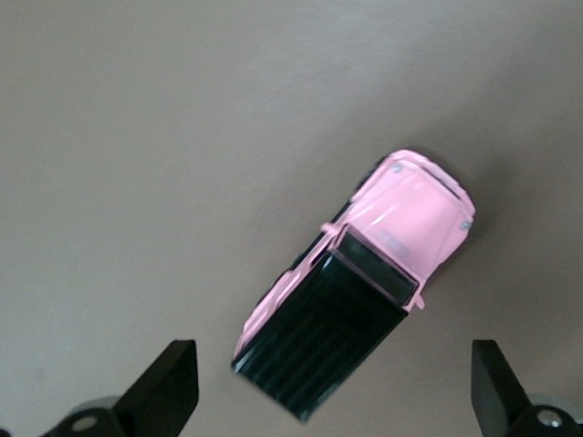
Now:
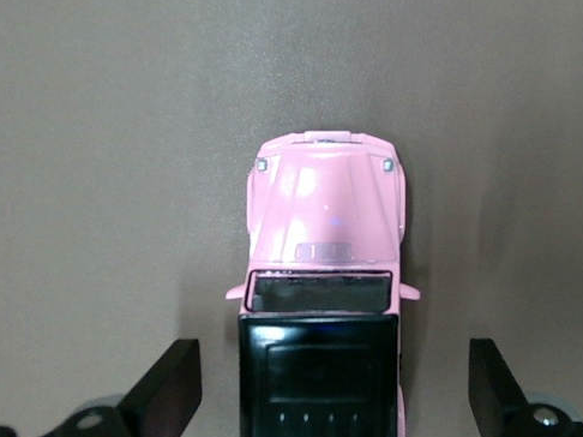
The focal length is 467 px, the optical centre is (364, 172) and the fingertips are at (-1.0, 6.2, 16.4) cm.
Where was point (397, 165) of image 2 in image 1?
[468, 228]
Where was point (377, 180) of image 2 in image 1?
[451, 228]
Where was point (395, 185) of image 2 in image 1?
[458, 238]
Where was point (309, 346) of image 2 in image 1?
[351, 291]
